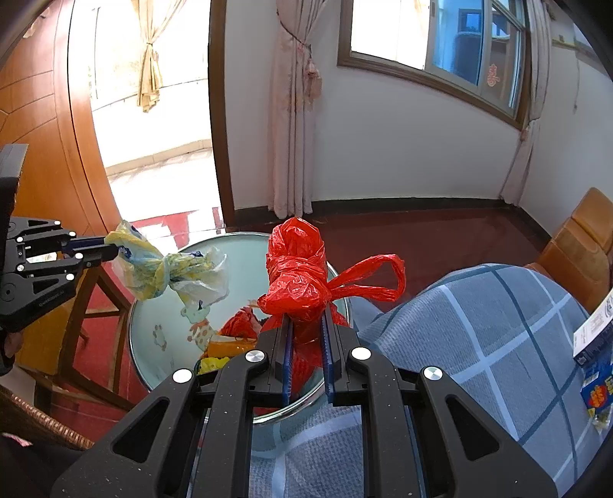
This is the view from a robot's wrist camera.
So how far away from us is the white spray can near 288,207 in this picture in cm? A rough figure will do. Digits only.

no white spray can in view

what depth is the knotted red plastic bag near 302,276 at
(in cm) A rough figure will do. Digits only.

12

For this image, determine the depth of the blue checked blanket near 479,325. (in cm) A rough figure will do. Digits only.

18

